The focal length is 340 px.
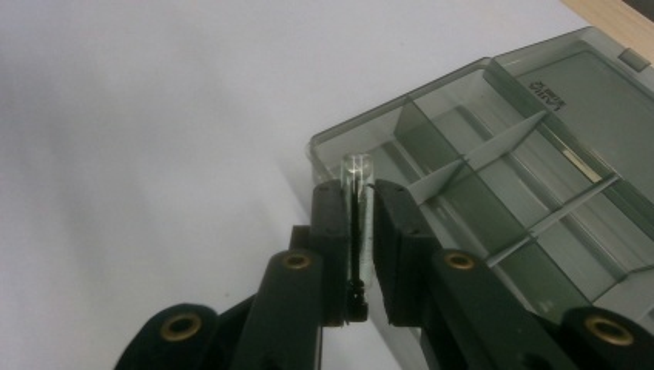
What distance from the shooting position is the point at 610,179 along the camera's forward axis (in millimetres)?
169

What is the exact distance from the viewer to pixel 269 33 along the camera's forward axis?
26.4 centimetres

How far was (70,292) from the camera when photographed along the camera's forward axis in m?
0.17

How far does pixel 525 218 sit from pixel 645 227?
5.3 cm

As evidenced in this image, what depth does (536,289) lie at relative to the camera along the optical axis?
0.17 meters

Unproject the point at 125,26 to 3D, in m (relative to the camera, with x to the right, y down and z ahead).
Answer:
(-0.156, -0.123, 0.259)

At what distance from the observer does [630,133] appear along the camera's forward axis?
23.4 cm

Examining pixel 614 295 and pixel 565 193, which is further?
pixel 565 193

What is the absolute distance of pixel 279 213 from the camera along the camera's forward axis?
196mm

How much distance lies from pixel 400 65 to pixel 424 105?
0.06 m

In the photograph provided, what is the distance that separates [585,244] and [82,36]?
0.37 meters

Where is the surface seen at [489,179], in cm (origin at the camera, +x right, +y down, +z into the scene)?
(10.3, -0.3, 21.1)

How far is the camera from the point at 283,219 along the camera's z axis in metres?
0.19

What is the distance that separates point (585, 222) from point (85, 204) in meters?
0.29

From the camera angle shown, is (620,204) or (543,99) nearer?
(620,204)

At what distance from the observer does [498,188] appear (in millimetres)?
208

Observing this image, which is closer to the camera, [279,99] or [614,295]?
[614,295]
